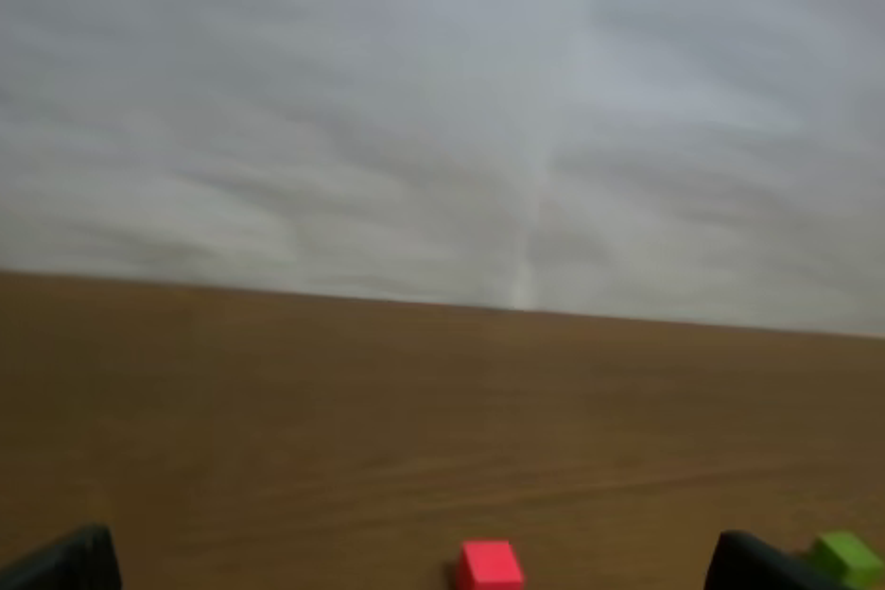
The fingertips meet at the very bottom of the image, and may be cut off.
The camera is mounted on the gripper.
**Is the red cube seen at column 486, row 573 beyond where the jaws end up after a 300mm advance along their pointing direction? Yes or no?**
No.

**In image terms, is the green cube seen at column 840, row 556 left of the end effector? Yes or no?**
No.

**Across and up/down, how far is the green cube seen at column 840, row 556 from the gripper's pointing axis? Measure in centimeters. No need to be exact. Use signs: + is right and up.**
[25, -20]

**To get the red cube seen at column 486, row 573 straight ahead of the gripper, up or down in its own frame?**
down

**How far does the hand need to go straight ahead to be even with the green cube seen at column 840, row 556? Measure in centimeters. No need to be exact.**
21

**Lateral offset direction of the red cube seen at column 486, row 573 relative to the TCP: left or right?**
right

